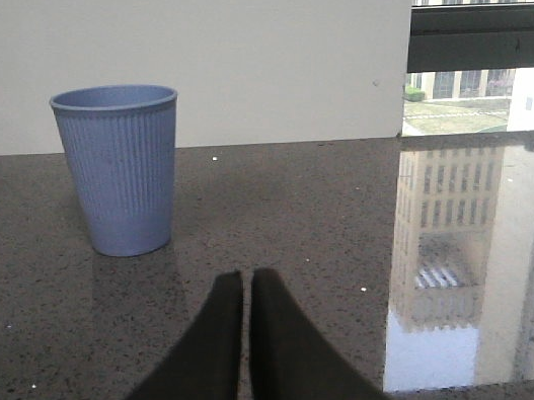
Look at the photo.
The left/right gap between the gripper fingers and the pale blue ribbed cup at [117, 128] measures 0.077m left.
